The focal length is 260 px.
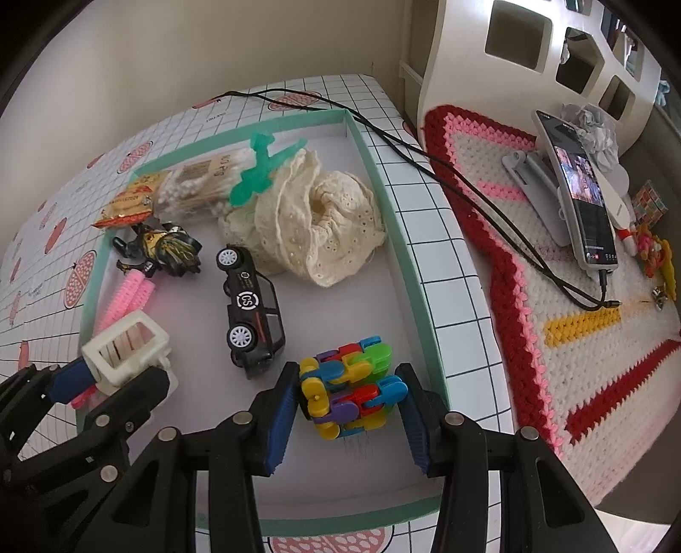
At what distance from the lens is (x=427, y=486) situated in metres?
0.106

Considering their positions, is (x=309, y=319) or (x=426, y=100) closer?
(x=309, y=319)

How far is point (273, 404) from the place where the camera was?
8.6 cm

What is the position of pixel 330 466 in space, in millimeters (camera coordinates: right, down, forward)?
(-7, 85, 115)

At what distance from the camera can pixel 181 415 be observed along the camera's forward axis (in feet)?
0.406

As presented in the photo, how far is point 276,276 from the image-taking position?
0.156m

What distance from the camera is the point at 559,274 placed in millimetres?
169

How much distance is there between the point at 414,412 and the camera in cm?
8.4

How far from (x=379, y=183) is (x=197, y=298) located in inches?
5.44

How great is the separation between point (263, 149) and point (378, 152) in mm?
131

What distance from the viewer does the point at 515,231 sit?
0.173 metres

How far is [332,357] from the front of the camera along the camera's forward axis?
0.112 metres

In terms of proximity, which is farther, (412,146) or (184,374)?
(412,146)

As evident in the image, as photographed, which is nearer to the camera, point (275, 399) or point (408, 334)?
point (275, 399)

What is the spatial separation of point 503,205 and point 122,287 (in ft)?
1.023

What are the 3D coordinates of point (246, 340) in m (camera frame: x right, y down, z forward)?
(-0.043, 0.018, 0.108)

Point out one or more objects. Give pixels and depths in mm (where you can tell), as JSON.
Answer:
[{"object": "stand", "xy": [545, 201], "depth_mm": 190}, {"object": "black cable", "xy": [465, 185]}, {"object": "multicoloured block toy", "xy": [349, 383], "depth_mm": 101}, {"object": "white plastic clip holder", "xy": [126, 348], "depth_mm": 106}, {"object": "shallow teal-rimmed box", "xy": [419, 293], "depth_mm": 122}, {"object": "black toy car", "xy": [253, 308], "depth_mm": 118}]

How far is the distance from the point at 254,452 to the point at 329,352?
0.058 meters
